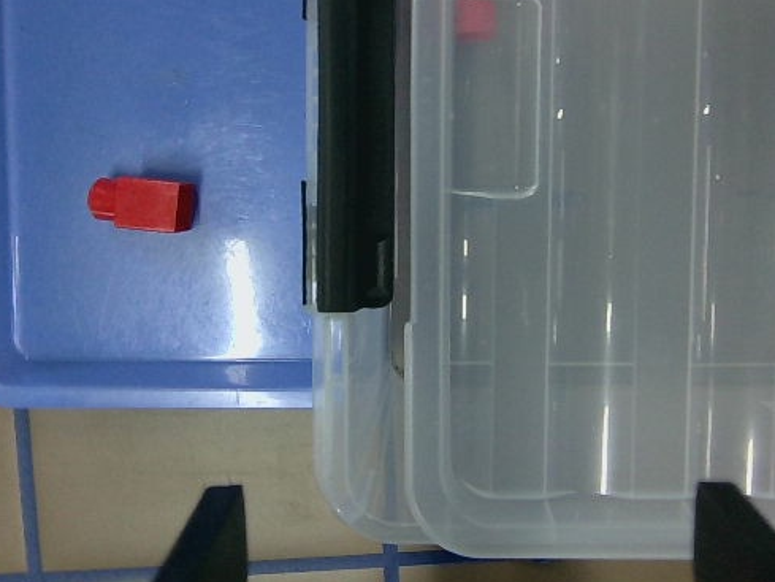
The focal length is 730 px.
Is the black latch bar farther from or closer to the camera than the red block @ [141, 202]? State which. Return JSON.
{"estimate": "closer"}
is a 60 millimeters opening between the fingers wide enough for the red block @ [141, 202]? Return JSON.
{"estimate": true}
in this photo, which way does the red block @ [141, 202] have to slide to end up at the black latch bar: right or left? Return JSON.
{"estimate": "right"}
